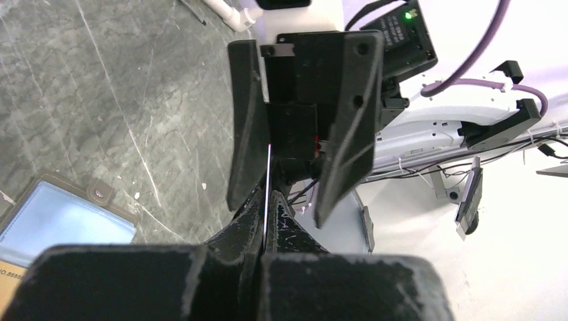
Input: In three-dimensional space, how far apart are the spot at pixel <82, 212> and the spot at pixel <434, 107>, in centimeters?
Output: Looks like 40.3 centimeters.
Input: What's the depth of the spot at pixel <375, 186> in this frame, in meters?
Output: I'd say 1.121 meters.
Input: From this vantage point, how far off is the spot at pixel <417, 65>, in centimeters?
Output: It's about 25.6 centimeters away.
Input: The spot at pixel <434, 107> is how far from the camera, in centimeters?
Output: Roughly 35.6 centimeters from the viewpoint.
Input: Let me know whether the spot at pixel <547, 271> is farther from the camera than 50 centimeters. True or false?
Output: true
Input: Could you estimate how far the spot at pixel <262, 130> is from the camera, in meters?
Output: 0.226 meters or so.
